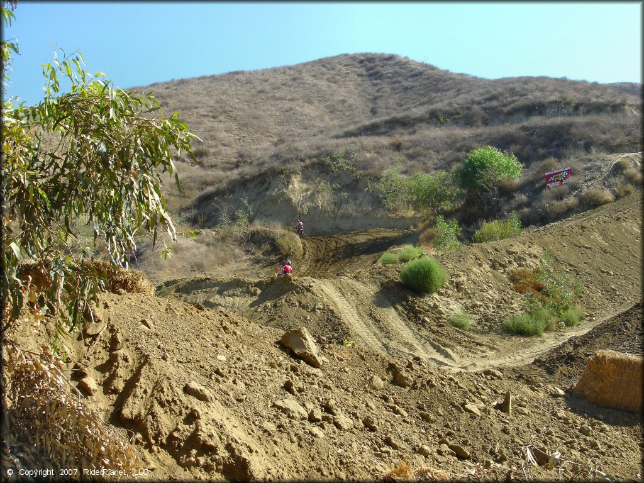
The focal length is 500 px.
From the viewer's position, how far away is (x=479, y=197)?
22.3 metres

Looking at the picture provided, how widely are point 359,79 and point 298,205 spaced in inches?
1742

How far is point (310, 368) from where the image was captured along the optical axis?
6512 mm

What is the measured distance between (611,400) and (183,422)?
537 cm

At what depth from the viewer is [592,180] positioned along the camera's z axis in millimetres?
20484

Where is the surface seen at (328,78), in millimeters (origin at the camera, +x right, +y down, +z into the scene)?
(898, -22100, 67562)

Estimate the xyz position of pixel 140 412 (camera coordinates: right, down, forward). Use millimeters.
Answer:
(-1668, 1576, 4570)

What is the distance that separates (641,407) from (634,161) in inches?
704

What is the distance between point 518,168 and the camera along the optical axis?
2250 cm

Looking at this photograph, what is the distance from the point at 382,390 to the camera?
21.3 feet

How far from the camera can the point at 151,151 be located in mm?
4602

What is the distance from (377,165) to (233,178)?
31.5 ft

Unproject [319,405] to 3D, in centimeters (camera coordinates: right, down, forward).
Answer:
(-3, 188, 570)

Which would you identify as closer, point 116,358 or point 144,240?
point 116,358

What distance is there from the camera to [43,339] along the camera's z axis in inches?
198

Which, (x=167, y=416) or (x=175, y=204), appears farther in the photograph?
(x=175, y=204)

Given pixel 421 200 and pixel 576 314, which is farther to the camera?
pixel 421 200

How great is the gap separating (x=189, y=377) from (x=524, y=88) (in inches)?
1686

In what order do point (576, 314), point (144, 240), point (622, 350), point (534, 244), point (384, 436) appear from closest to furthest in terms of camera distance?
point (384, 436), point (622, 350), point (576, 314), point (534, 244), point (144, 240)

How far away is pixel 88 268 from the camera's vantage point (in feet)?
15.5

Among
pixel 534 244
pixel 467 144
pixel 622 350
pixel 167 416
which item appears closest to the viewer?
pixel 167 416

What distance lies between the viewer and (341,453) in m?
4.93

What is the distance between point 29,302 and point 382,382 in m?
4.29
